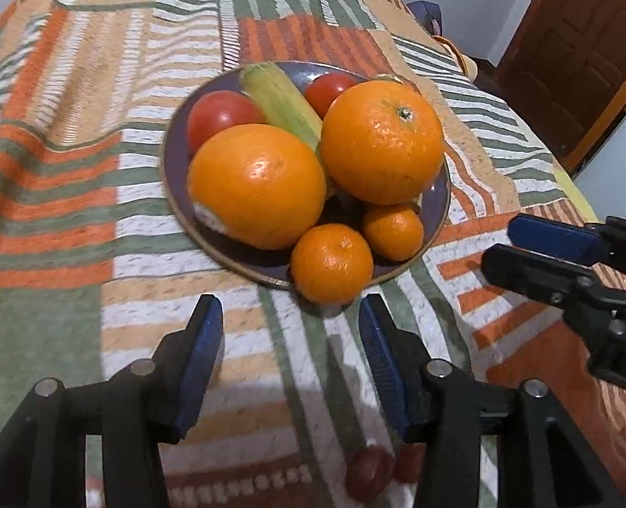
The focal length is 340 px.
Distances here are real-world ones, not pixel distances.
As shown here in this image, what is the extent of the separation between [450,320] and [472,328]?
16 mm

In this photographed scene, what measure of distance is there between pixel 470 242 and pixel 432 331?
7.6 centimetres

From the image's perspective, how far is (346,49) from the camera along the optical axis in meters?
0.326

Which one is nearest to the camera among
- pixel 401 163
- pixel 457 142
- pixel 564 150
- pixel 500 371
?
pixel 401 163

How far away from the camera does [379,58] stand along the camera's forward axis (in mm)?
333

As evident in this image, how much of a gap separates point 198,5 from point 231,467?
43.1 centimetres

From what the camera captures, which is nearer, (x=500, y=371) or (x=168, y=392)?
(x=168, y=392)

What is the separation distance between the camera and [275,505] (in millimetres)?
119

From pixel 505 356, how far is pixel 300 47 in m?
0.321

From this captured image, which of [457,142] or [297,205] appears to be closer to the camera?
[297,205]

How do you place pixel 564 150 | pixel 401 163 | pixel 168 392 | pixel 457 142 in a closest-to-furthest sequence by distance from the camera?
pixel 168 392 → pixel 401 163 → pixel 457 142 → pixel 564 150

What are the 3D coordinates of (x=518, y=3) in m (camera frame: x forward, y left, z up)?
(1.360, -1.307, 1.468)

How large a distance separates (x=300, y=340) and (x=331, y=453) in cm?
5.9

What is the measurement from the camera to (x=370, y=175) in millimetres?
151

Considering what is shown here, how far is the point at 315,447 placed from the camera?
0.138m

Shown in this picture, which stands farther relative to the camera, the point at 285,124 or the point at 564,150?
the point at 564,150

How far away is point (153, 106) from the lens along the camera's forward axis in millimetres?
215

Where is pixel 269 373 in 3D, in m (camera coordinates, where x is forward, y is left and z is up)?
(0.152, 0.020, -0.057)

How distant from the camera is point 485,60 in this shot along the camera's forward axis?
179.4cm

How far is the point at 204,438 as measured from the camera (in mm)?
130

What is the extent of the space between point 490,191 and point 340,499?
0.234m

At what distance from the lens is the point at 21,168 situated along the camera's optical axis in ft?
0.519

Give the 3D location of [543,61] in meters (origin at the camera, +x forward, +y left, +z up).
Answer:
(1.417, -1.392, 1.070)
